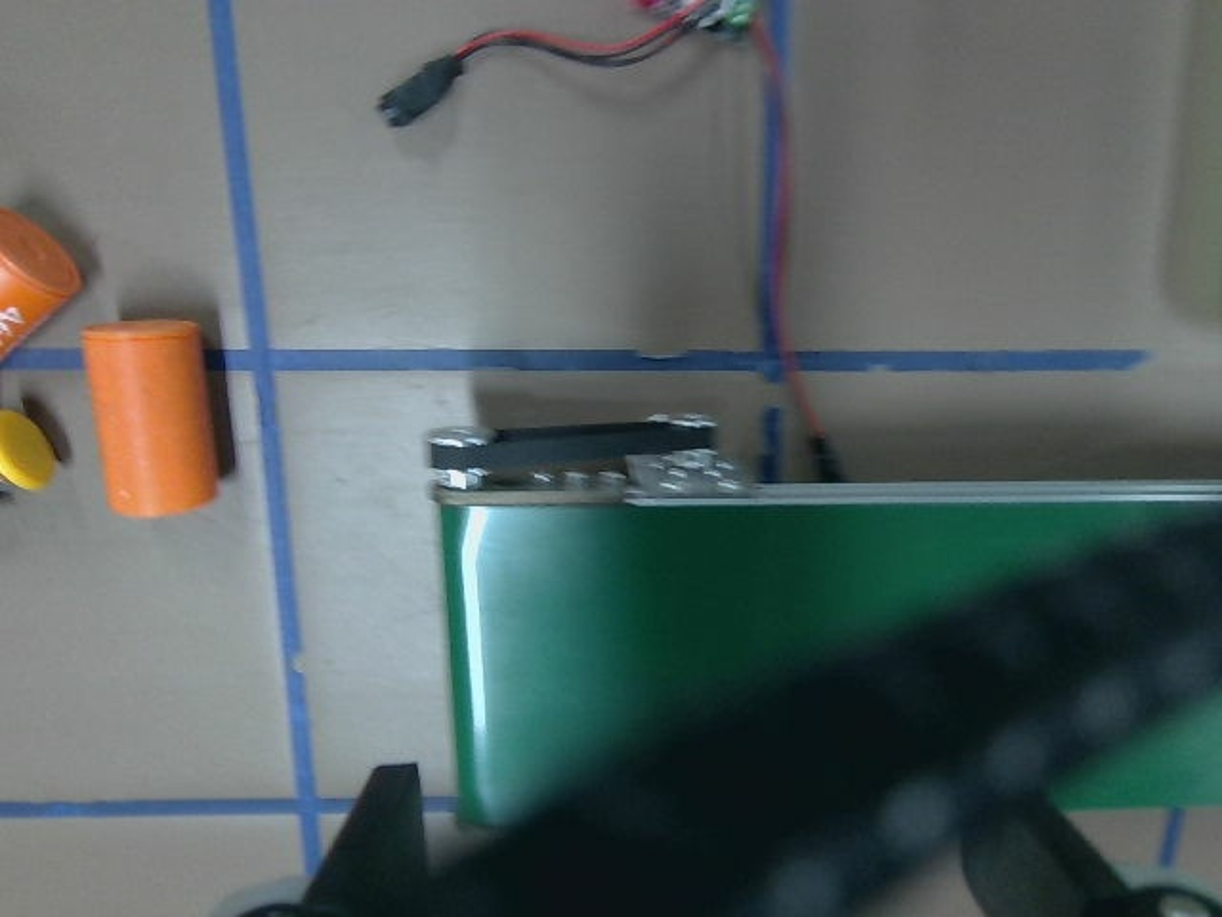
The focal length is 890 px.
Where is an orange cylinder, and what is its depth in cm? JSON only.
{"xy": [142, 363], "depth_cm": 37.7}
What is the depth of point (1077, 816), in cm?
49.6
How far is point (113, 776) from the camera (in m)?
0.466
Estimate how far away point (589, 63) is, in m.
0.388
